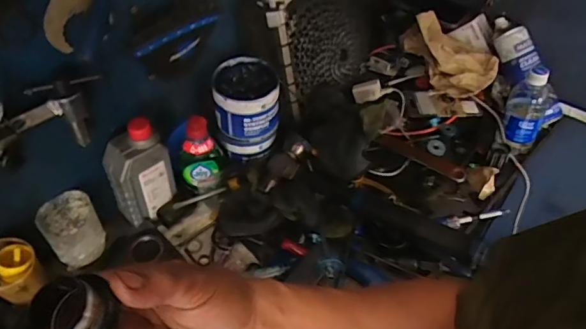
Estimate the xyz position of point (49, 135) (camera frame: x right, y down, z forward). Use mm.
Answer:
(-327, -39, 626)

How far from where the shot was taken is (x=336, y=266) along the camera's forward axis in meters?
0.614

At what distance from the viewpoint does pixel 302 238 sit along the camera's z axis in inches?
27.03

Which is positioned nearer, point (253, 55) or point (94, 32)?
point (94, 32)

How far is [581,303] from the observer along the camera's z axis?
241mm

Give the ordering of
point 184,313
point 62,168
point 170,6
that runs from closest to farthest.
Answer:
1. point 184,313
2. point 170,6
3. point 62,168

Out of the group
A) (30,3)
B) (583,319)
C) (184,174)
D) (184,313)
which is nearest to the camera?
(583,319)

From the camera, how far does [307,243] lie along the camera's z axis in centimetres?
68.6

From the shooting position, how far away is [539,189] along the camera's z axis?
3.312 feet

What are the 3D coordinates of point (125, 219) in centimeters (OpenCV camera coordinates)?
(-26.0, 8.5, 72.3)

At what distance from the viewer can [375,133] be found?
78.6 cm

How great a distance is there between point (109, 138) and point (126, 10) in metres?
0.181

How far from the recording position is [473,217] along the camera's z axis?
27.92 inches

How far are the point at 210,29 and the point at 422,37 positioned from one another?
14.57 inches

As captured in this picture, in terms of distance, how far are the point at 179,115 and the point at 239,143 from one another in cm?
10.7

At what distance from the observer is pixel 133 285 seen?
0.250 m

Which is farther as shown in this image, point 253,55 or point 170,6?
point 253,55

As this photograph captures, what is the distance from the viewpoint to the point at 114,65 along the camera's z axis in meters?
0.592

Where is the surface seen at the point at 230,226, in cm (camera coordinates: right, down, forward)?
(-9.3, 9.2, 68.7)

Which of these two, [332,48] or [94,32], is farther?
[332,48]

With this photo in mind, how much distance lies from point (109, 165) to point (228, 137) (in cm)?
18.3

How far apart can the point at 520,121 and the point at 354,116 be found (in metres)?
0.278

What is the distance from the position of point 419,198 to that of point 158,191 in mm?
399
